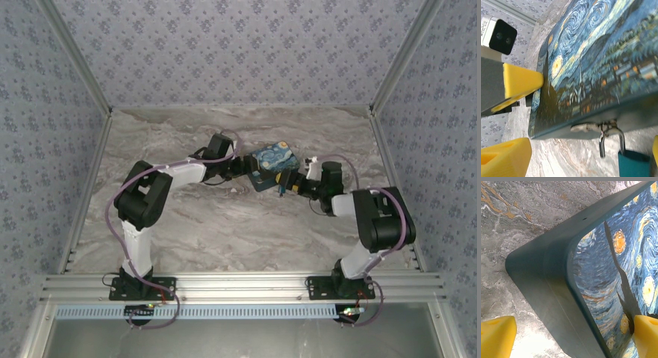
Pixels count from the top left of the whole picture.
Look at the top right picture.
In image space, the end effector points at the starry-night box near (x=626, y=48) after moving up.
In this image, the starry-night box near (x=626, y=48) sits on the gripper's right.
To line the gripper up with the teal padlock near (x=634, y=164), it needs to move 0.03 m right.
